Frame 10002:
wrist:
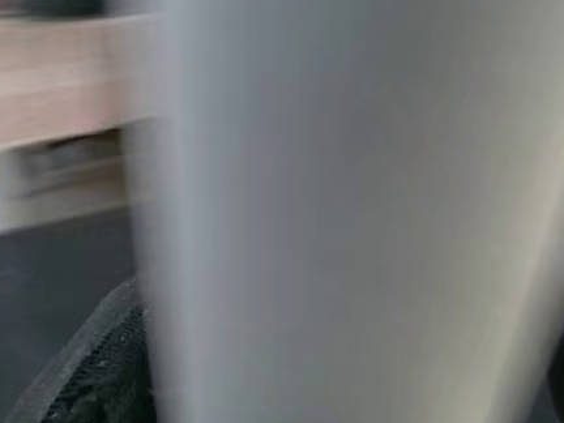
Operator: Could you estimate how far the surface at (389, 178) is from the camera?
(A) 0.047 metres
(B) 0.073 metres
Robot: A
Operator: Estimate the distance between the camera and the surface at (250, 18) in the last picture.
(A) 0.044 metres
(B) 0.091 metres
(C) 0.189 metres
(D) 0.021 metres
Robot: A
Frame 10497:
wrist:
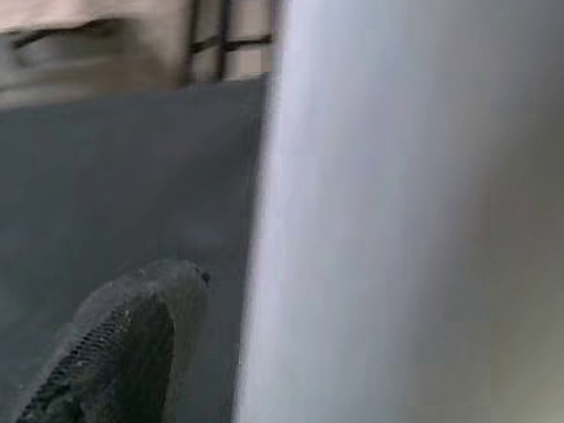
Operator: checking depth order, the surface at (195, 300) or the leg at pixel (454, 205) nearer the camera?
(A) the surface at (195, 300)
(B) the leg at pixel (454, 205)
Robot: B
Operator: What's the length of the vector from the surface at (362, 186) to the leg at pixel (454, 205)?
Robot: 0.009 metres
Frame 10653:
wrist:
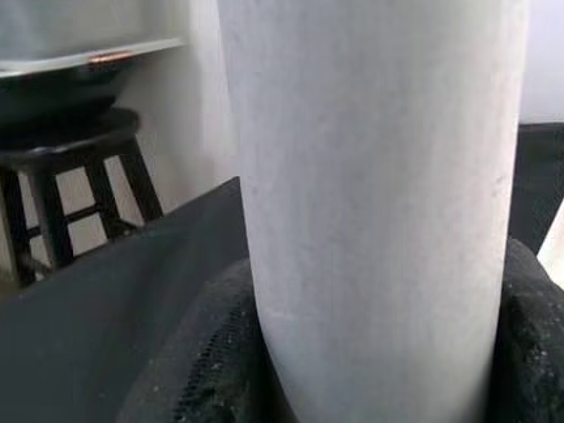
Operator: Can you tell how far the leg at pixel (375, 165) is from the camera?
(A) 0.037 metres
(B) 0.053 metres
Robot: B
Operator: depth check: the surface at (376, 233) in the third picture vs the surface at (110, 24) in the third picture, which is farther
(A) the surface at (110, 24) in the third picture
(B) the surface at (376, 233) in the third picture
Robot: A
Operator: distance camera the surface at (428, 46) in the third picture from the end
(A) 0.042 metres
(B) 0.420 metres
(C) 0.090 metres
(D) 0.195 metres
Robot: A
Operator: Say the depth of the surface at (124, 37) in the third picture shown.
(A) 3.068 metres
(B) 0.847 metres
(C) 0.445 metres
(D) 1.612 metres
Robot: B
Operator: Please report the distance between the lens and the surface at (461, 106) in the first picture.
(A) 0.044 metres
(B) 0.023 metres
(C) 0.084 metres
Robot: A
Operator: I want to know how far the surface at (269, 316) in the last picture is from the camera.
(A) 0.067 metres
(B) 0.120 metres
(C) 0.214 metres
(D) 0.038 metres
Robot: A
